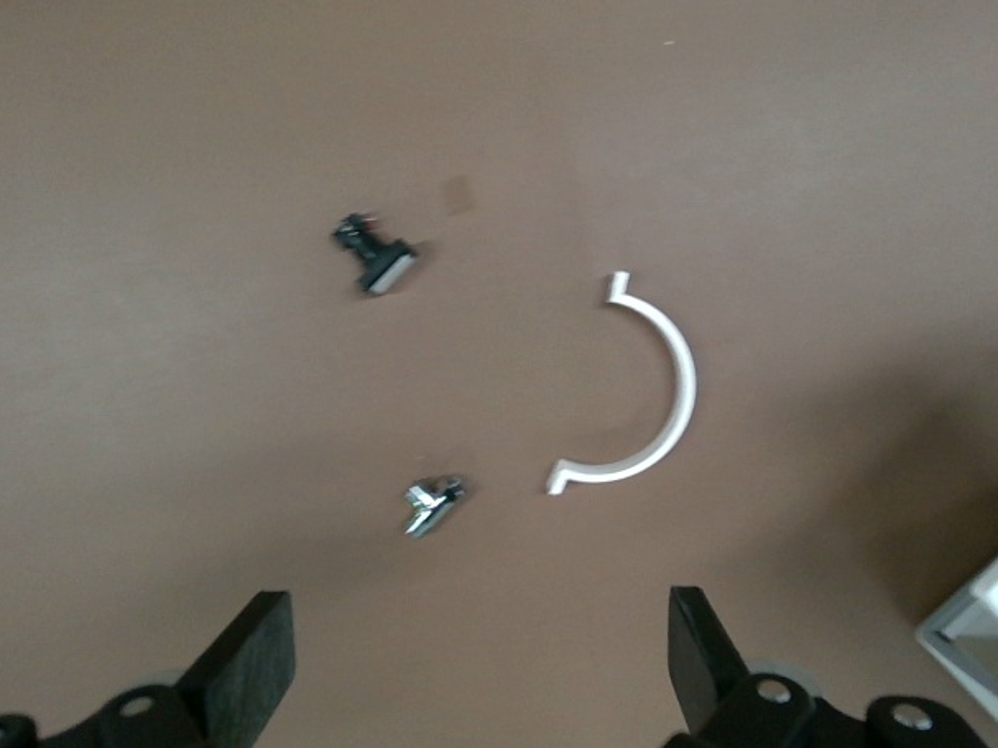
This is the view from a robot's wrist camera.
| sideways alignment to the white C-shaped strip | right by 4.4 centimetres |
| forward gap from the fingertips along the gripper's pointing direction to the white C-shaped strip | 37.7 centimetres |
